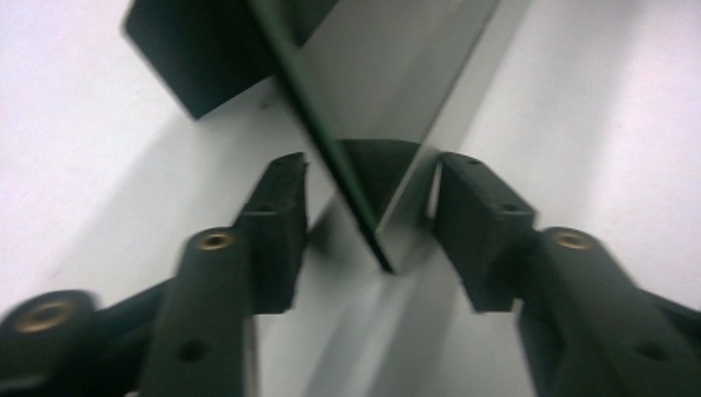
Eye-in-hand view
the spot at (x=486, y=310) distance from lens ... 7.8 cm
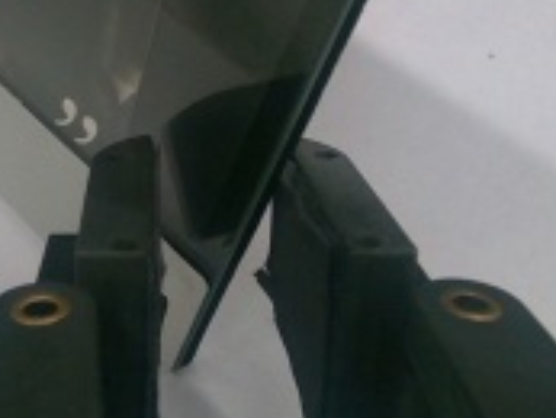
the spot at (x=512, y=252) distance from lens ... 16.4 cm
